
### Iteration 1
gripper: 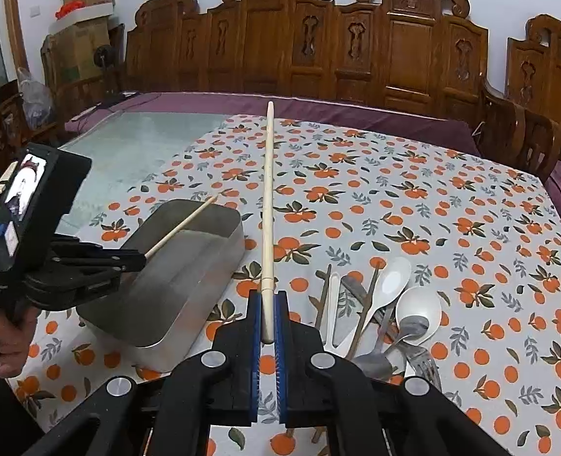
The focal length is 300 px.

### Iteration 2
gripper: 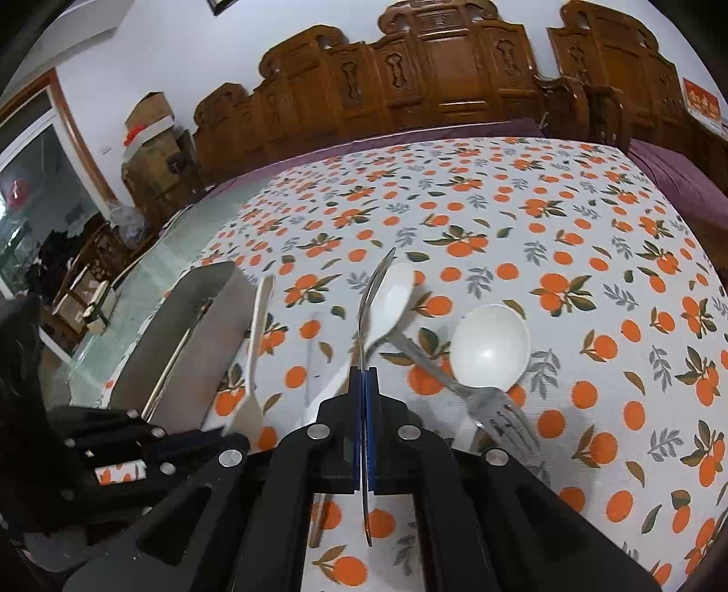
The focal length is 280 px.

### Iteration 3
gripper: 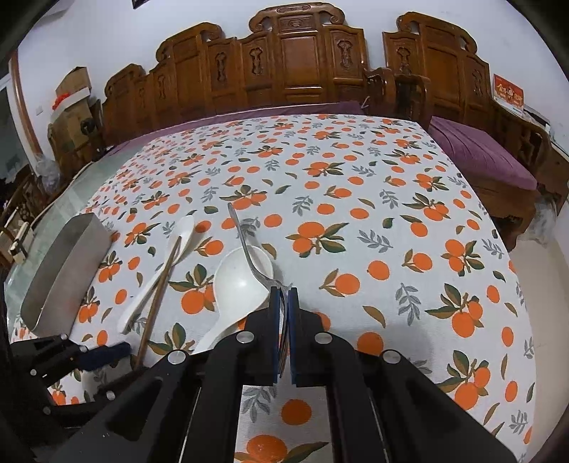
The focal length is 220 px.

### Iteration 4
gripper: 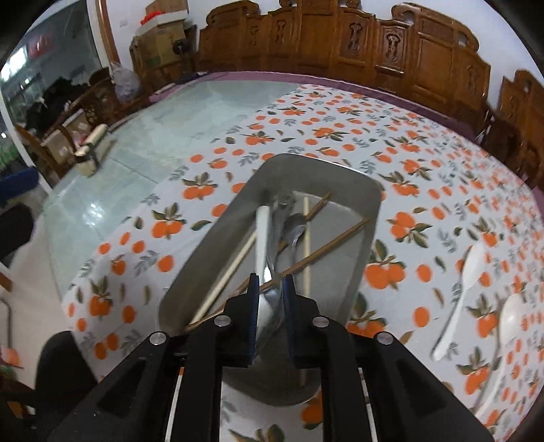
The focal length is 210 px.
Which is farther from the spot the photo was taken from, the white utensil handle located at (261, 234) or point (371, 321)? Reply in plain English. As for the white utensil handle located at (261, 234) and point (371, 321), the farther away is the white utensil handle located at (261, 234).
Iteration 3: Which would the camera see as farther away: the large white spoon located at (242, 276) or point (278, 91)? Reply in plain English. As for the large white spoon located at (242, 276) and point (278, 91), the farther away is point (278, 91).
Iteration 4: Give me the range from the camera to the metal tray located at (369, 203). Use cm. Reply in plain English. Along the camera's viewing axis, the metal tray located at (369, 203) is 19.6 cm out.
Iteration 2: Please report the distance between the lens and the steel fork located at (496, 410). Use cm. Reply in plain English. Relative to the camera, the steel fork located at (496, 410) sits at a depth of 14.0 cm.
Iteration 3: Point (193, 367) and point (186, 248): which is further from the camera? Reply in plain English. In terms of distance to the camera, between point (193, 367) and point (186, 248) the larger belongs to point (186, 248).
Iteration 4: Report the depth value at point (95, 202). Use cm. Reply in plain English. The camera is separated from point (95, 202) by 30.2 cm.
